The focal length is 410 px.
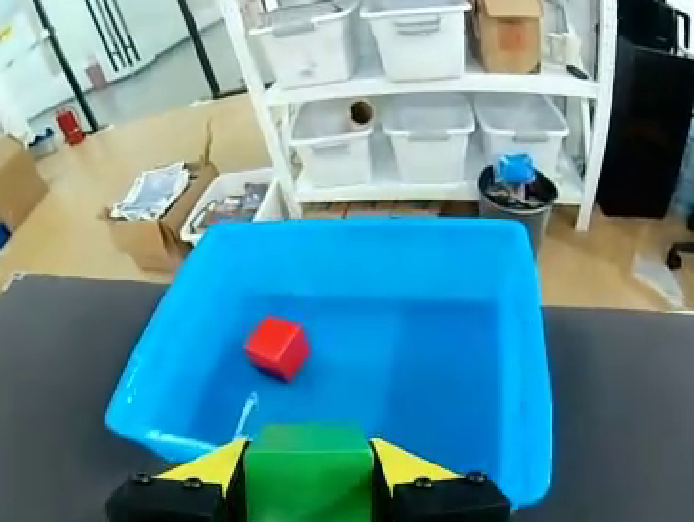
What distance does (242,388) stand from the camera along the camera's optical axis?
26.3 centimetres

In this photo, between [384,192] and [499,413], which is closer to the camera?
[499,413]

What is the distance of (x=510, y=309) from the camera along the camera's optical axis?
0.234 m

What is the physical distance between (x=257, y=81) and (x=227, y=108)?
1.701 metres

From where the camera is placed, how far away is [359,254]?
0.904 ft

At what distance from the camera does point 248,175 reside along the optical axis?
5.312ft

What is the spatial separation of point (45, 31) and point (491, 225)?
4.317 m

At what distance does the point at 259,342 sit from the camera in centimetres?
25.3

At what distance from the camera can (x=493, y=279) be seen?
0.264 meters

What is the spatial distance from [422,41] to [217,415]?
106.5cm

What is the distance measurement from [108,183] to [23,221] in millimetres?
896

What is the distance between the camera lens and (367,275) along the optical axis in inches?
11.32

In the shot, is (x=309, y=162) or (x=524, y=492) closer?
(x=524, y=492)

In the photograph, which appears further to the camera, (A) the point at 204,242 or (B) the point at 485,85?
(B) the point at 485,85

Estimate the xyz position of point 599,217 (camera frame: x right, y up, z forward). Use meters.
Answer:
(0.968, 0.186, 1.340)

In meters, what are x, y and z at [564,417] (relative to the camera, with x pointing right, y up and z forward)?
(0.134, -0.092, 0.208)

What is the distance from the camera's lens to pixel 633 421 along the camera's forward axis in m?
0.193

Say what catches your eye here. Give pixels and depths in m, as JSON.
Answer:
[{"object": "blue plastic box", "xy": [407, 332], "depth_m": 0.273}, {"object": "red cube", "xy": [277, 346], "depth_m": 0.250}, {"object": "green cube", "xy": [307, 505], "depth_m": 0.090}]
